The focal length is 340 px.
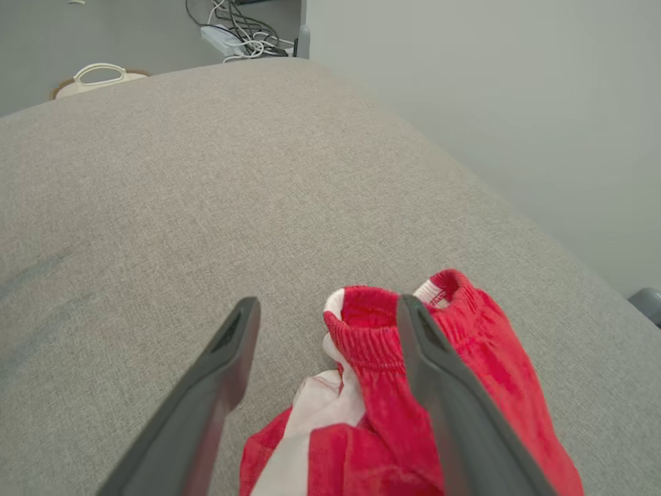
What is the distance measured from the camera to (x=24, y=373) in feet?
0.681

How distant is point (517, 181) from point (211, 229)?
0.559 m

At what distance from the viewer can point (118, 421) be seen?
0.624 feet

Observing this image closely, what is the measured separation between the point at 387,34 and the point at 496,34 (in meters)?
0.241

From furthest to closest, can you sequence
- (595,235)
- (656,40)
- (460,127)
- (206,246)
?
(460,127)
(595,235)
(656,40)
(206,246)

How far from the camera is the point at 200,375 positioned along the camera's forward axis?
0.242ft

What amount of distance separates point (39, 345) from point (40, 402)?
0.040 meters

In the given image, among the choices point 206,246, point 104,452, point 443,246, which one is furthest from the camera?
point 443,246

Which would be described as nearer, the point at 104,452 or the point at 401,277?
the point at 104,452

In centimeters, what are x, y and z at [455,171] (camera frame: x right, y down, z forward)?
(14.2, -8.6, 39.7)

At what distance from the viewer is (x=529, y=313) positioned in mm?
270

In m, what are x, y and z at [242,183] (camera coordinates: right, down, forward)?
(-0.081, -0.059, 0.316)

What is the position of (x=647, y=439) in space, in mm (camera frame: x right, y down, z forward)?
(217, 130, 217)

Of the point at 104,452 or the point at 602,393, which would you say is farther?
the point at 602,393

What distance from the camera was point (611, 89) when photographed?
0.467 metres

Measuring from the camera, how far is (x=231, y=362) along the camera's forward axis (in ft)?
0.258

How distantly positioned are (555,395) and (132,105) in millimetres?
487

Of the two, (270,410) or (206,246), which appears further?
(206,246)

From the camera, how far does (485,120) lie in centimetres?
62.7

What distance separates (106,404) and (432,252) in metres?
0.261

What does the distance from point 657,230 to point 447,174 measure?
13.83 inches

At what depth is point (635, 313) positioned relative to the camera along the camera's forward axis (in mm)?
314

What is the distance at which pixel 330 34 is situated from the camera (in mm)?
858
